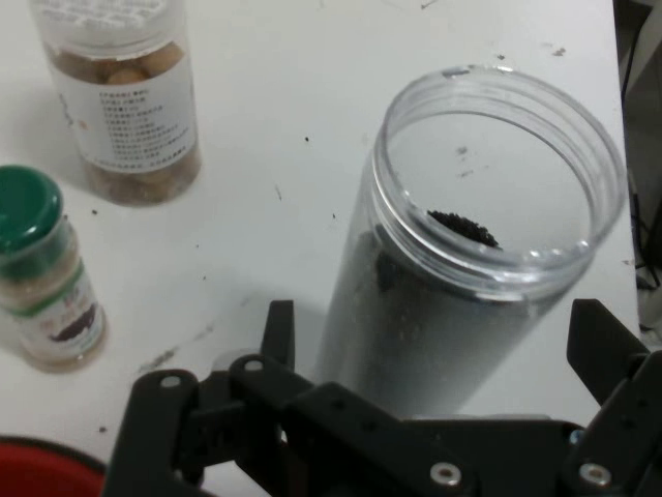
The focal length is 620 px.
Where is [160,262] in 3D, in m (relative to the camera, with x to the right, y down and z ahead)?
(-0.089, 0.008, 0.327)

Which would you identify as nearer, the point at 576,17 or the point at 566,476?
the point at 566,476

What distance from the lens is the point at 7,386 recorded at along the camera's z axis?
0.284m

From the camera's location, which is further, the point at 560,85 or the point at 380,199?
the point at 560,85

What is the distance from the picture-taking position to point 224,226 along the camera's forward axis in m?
0.344

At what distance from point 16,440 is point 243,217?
167 millimetres

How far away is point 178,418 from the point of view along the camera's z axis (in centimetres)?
11.5

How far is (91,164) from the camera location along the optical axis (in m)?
0.319

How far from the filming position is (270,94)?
0.402 meters

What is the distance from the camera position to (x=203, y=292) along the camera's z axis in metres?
0.321

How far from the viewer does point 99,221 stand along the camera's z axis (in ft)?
1.104

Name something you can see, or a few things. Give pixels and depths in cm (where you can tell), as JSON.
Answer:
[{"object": "tall clear jar", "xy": [467, 279]}, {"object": "white-lidded jar", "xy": [125, 98], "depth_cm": 27.7}, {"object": "green-capped bottle", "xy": [42, 268], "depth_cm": 22.7}, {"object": "red bowl", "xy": [42, 478], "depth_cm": 21.5}]

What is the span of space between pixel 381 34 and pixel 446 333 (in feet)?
1.063

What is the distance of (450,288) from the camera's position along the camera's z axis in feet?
0.507

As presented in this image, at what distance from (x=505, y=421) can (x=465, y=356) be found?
0.072 meters

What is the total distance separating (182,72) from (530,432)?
0.235 m

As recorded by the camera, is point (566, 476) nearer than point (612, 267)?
Yes

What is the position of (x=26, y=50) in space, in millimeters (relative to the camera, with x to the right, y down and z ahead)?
(-193, -125, 399)
